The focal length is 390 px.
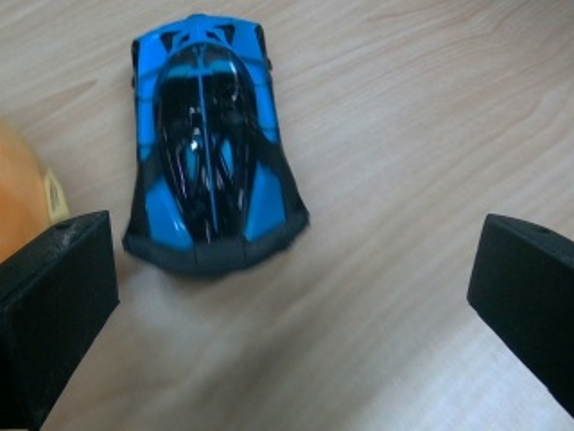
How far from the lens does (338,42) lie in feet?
0.730

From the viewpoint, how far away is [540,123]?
20.3cm

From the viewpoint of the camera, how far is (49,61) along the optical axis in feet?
0.698

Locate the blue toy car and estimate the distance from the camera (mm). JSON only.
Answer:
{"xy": [212, 142], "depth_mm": 157}

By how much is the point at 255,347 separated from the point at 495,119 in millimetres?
162

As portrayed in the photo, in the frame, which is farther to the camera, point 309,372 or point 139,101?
point 139,101

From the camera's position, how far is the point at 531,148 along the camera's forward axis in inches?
7.75

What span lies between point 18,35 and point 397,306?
0.852 ft

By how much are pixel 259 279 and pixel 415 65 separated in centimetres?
14.5

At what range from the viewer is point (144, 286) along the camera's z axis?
162 millimetres

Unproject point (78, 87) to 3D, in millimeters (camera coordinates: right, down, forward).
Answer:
(-115, -71, 206)

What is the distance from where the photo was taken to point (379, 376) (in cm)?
15.2

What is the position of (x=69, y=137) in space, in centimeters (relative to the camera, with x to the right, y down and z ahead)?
(-11.3, -4.0, 19.2)

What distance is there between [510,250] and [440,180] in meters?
0.110

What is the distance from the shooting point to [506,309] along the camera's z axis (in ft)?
0.281

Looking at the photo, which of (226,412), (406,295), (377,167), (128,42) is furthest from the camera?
(128,42)

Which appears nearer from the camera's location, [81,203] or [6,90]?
[81,203]

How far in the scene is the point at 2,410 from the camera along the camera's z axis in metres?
0.057
